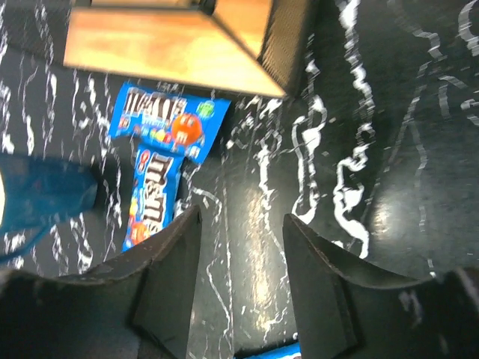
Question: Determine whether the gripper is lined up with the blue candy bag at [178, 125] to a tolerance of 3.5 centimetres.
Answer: no

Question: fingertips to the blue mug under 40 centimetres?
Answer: yes

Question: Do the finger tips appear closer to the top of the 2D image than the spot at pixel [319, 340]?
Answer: yes

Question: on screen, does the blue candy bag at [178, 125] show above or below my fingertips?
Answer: above

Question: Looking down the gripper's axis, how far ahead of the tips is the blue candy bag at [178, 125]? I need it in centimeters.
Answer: 14.7

